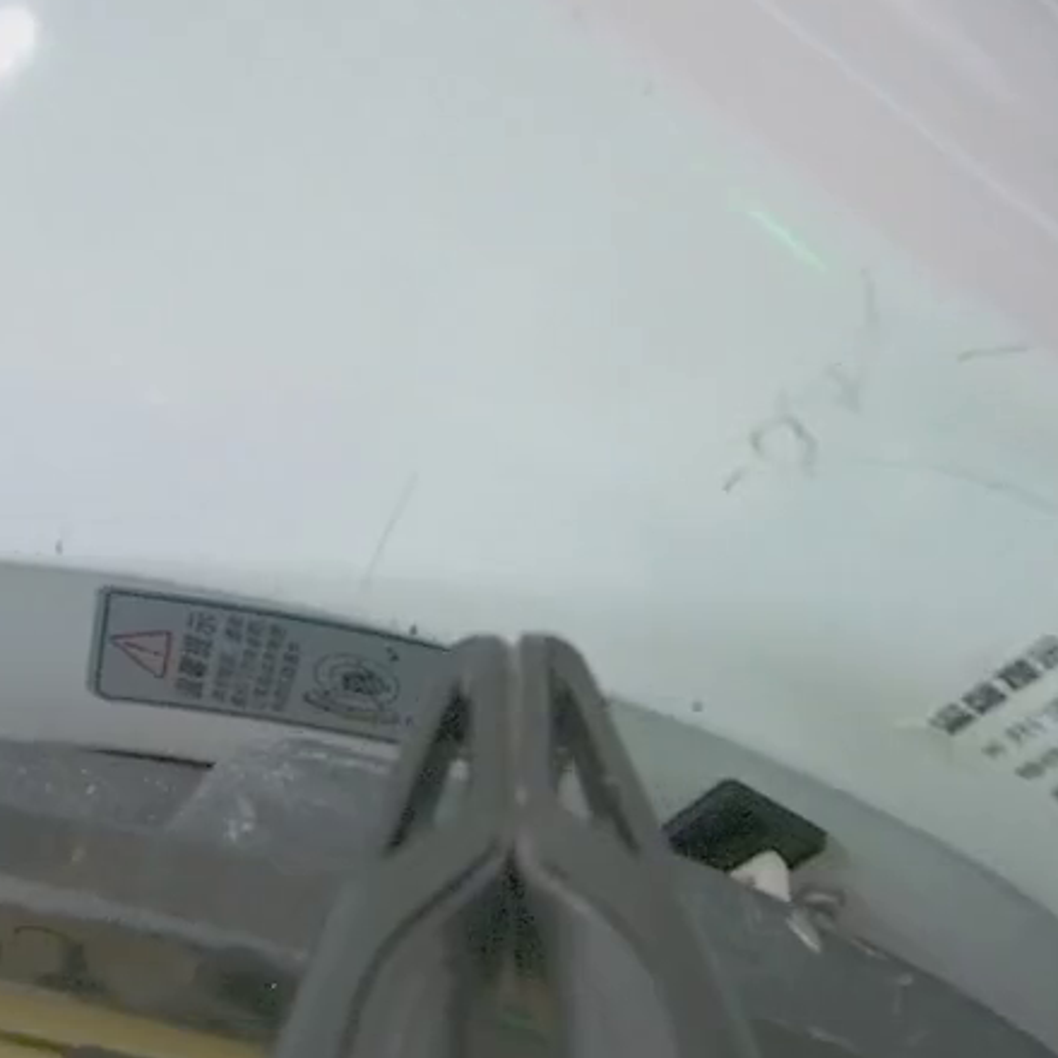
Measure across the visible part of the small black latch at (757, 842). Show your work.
Actual span ~ 1.8 cm
Endpoints: (685, 806), (803, 865)
Apparent span = sqrt((803 - 685)**2 + (865 - 806)**2) = 132 px
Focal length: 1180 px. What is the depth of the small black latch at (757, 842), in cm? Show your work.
Distance from the camera = focal length * actual span / apparent span = 1180 * 1.8 / 132 = 16.1 cm
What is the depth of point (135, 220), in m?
0.12
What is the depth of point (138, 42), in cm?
10.4
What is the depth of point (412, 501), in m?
0.13
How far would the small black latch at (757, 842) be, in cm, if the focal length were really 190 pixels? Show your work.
Distance from the camera = focal length * actual span / apparent span = 190 * 1.8 / 132 = 2.6 cm
